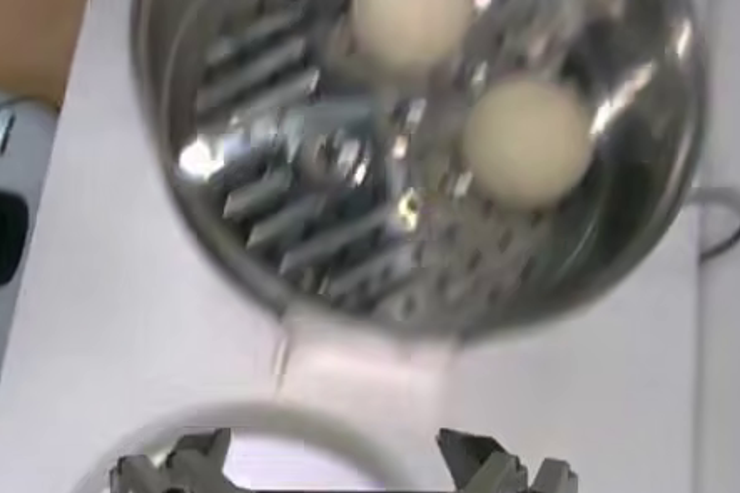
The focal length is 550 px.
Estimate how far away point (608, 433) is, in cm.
47.2
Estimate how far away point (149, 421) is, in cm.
44.0
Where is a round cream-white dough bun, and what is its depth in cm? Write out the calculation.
Location: (528, 144)
Opposite edges: (527, 76), (527, 209)
Size in pixels = 209 − 76 = 133 px
Actual size ≈ 7.6 cm
Depth = focal length × actual size ÷ size in pixels = 550 × 7.6 ÷ 133 = 31.4 cm
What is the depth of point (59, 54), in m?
1.24
